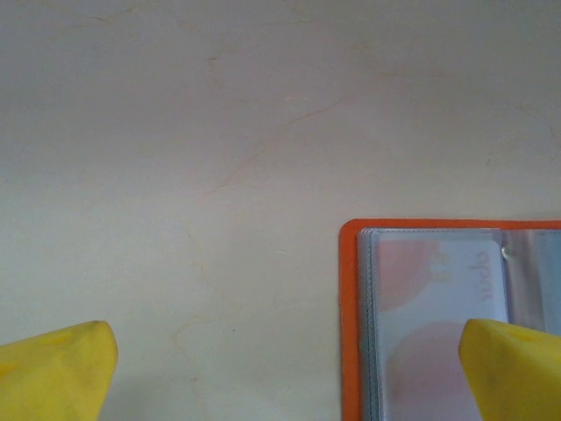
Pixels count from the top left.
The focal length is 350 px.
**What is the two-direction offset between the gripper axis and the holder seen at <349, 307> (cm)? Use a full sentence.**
To center the holder seen at <349, 307> on the tool axis, the gripper moves 2.6 cm to the right and 2.5 cm down.

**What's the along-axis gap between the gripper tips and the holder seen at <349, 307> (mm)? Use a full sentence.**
Depth-wise, along the approach, the holder seen at <349, 307> lies in front of the fingers by 41 mm.

